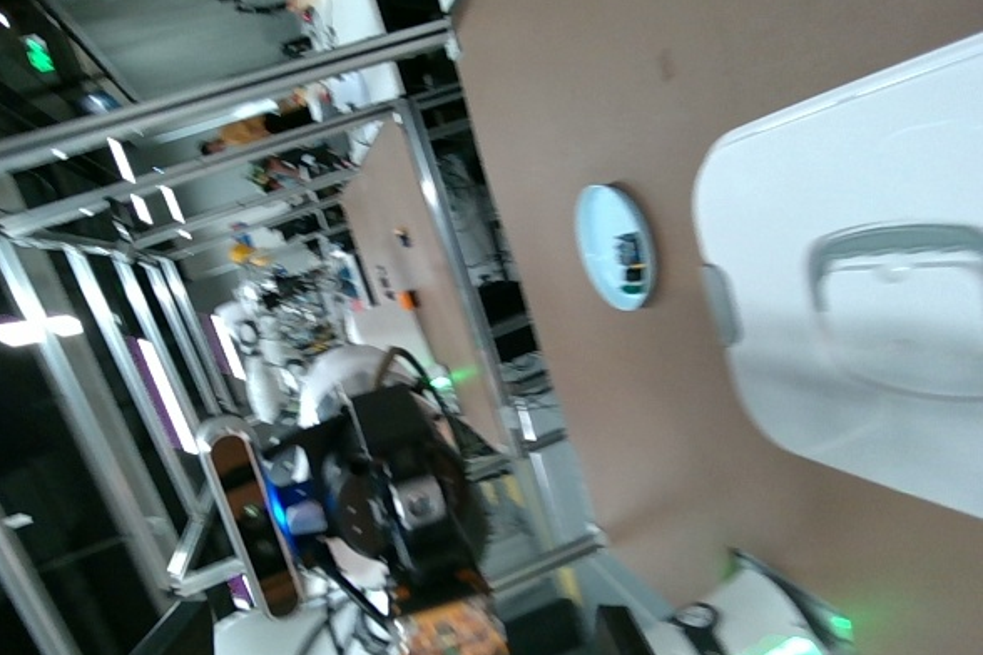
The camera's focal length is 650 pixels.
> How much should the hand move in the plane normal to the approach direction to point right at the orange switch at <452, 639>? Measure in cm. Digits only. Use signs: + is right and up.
(1.2, -4.6)
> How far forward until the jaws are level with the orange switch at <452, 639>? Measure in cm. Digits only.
7.5
